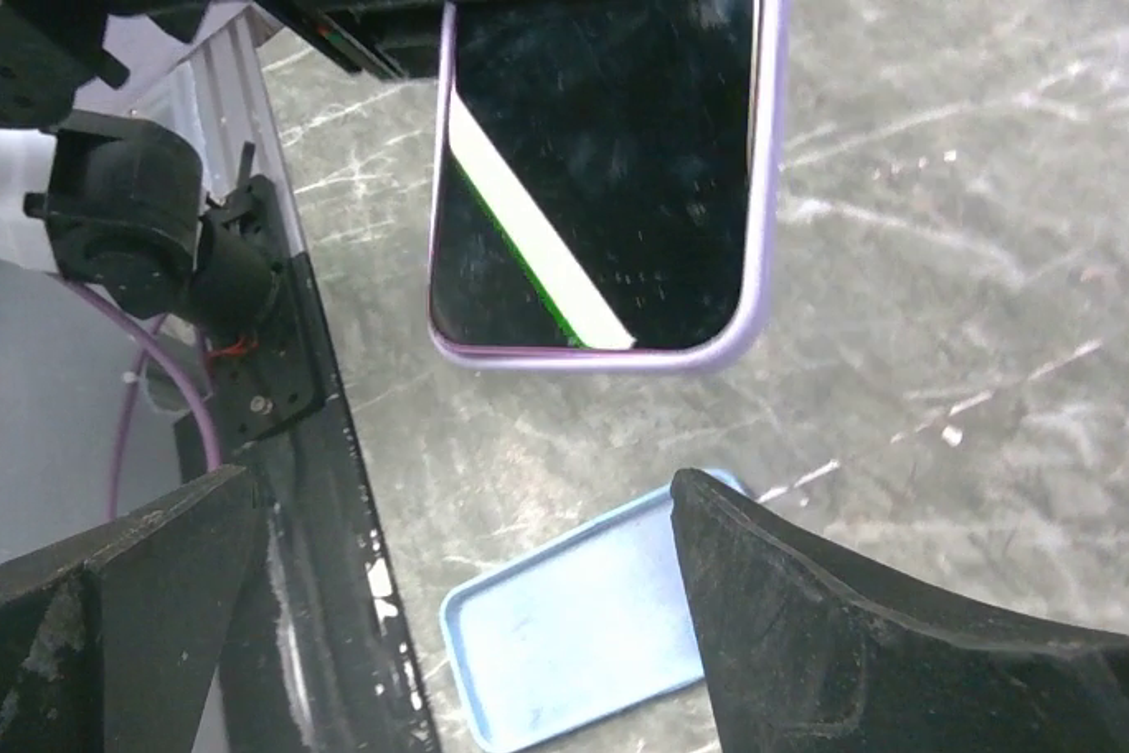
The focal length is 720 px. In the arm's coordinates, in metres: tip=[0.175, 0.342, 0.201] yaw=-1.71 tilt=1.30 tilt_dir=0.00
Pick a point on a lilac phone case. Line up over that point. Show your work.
Lilac phone case: pixel (599, 355)
Going straight down, the gripper lands at: (671, 591)
Offset right in the picture ≈ 0.033 m (measured parallel to the ground, though from here the point appears left of the landing spot)
Offset up in the picture ≈ 0.021 m
Picture right, in the arm's axes = (cos(yaw), sin(yaw)) = (cos(-1.71), sin(-1.71)) = (-0.139, -0.990)
Picture up, in the arm's axes = (-sin(yaw), cos(yaw)) = (0.990, -0.139)
Move = offset right × picture right + offset up × picture up = 0.033 × (-0.139, -0.990) + 0.021 × (0.990, -0.139) = (0.016, -0.036) m
Target = tip + move = (0.175, 0.342) + (0.016, -0.036) = (0.191, 0.306) m
Distance to move = √(0.016² + (-0.036)²) = 0.039 m
Lined up before moving (within 0.02 m)? 0.039 ≥ 0.02, so no
